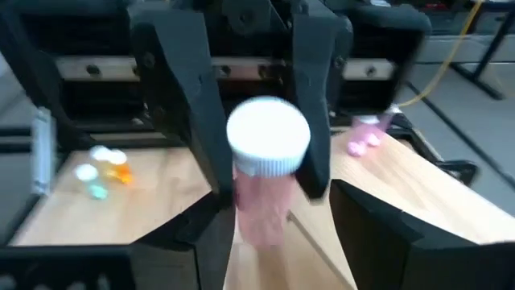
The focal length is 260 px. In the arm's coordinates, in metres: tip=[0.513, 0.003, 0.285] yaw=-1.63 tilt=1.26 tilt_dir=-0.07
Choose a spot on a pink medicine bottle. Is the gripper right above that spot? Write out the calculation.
Pink medicine bottle: pixel (269, 136)
Where the gripper would land: (288, 189)
Offset right in the image: about -0.009 m
Offset up in the image: about -0.006 m, after correcting for the viewing angle (in raw pixels, the point is above the landing spot)
Image right, in the arm's axes = (cos(yaw), sin(yaw)) = (cos(-1.63), sin(-1.63)) = (-0.059, -0.998)
Image up, in the arm's axes = (-sin(yaw), cos(yaw)) = (0.998, -0.059)
Move = offset right * image right + offset up * image up = -0.009 * (-0.059, -0.998) + (-0.006) * (0.998, -0.059) = (-0.005, 0.009) m
New position = tip + move = (0.513, 0.003) + (-0.005, 0.009) = (0.508, 0.012) m
Distance to move = sqrt((-0.005)^2 + 0.009^2) = 0.010 m
Lined up (within 0.02 m)? 0.010 < 0.02, so yes
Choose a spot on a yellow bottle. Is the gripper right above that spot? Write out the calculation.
Yellow bottle: pixel (121, 167)
Where the gripper would land: (288, 189)
Offset right in the image: about -0.250 m
Offset up in the image: about 0.257 m
Image right, in the arm's axes = (cos(yaw), sin(yaw)) = (cos(-1.63), sin(-1.63)) = (-0.059, -0.998)
Image up, in the arm's axes = (-sin(yaw), cos(yaw)) = (0.998, -0.059)
Move = offset right * image right + offset up * image up = -0.250 * (-0.059, -0.998) + 0.257 * (0.998, -0.059) = (0.271, 0.234) m
New position = tip + move = (0.513, 0.003) + (0.271, 0.234) = (0.784, 0.237) m
Distance to move = sqrt(0.271^2 + 0.234^2) = 0.358 m
Lined up (within 0.02 m)? 0.358 >= 0.02, so no
